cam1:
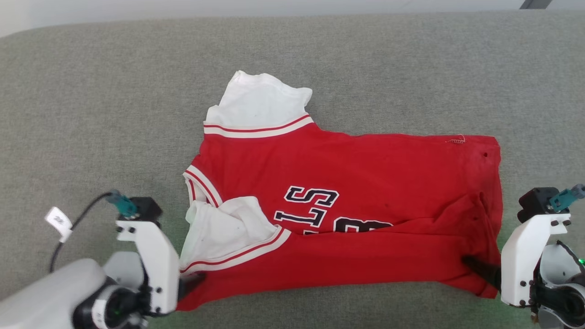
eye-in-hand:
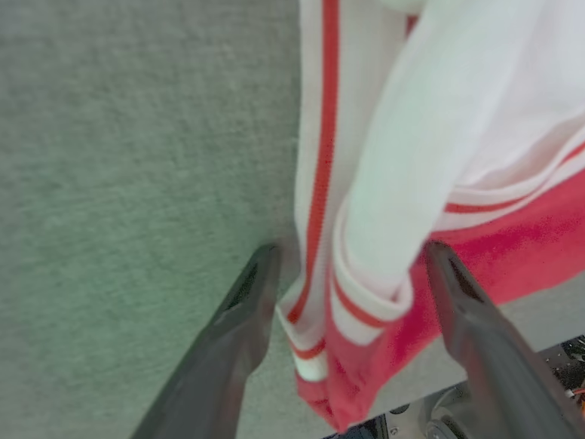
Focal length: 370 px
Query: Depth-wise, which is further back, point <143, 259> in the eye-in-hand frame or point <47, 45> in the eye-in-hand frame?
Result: point <143, 259> in the eye-in-hand frame
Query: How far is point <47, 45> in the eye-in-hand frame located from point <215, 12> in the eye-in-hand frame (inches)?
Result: 1.4in
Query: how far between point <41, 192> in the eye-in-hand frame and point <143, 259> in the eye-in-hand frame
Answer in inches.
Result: 1.1in
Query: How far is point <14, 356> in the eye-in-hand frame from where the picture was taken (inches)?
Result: 4.9in
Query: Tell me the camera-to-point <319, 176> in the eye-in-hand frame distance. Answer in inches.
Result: 3.8in
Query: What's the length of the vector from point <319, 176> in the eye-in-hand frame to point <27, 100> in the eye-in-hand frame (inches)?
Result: 2.7in
